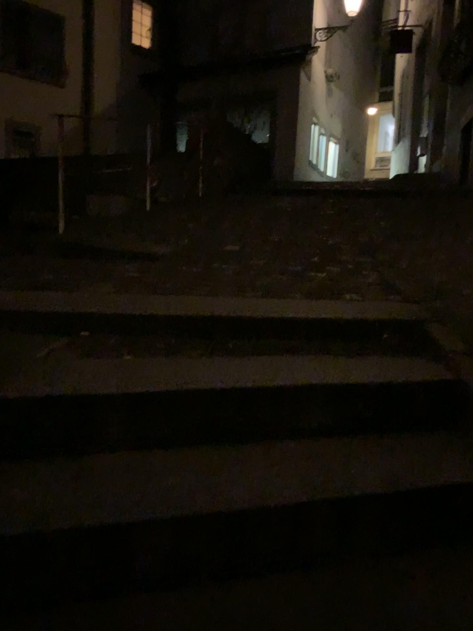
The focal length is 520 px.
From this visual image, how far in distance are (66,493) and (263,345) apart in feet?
2.91

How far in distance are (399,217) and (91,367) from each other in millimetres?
3579

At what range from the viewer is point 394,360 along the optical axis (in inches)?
71.8

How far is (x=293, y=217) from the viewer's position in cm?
451

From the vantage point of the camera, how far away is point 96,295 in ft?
7.36

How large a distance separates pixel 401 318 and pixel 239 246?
57.7 inches

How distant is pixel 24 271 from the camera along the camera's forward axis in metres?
2.61

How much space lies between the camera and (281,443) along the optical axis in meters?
1.48

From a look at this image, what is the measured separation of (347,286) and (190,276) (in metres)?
0.80

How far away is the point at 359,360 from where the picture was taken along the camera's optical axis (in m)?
1.81

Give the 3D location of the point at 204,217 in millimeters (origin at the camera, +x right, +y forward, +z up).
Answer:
(-264, 4426, 779)

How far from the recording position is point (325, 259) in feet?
10.3

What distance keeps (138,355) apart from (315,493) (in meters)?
0.72

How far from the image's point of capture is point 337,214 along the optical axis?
184 inches

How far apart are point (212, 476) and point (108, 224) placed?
10.1 ft

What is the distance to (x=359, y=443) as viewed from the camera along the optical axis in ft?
4.93

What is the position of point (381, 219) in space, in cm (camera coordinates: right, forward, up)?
(124, 439, 75)

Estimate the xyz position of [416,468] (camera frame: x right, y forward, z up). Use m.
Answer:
(0.49, 1.40, -0.43)
